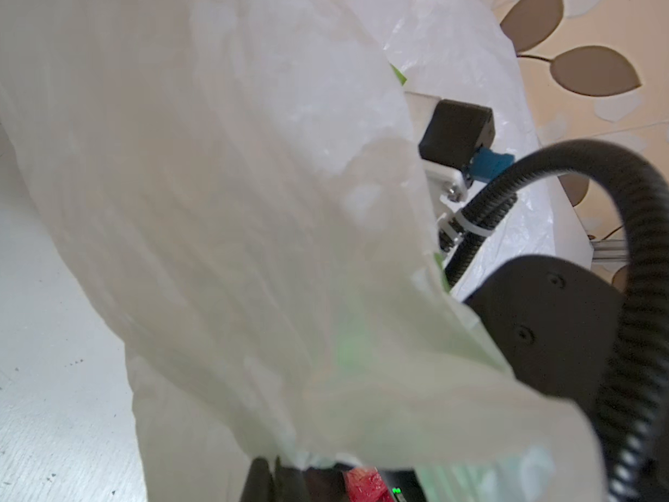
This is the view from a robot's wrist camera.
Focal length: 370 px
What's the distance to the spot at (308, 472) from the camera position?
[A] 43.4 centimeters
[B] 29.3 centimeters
B
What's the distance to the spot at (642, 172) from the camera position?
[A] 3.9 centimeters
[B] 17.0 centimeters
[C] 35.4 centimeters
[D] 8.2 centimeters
D
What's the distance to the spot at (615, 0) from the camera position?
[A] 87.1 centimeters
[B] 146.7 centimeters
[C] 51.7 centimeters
C
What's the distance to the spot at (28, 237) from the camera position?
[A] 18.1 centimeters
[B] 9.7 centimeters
A
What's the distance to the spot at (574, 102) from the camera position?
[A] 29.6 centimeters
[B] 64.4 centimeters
B
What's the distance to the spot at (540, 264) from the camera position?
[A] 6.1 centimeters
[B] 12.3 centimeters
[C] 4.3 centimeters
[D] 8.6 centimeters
B
